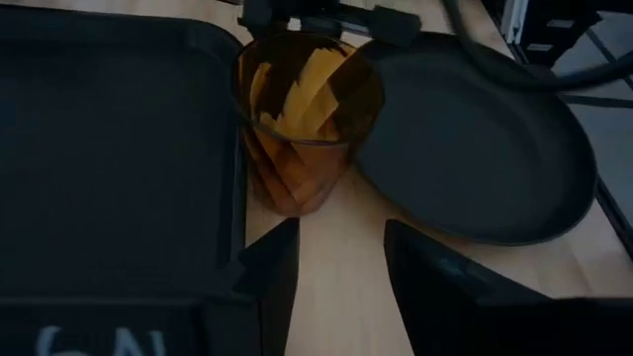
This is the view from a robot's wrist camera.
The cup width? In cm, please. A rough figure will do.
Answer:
9
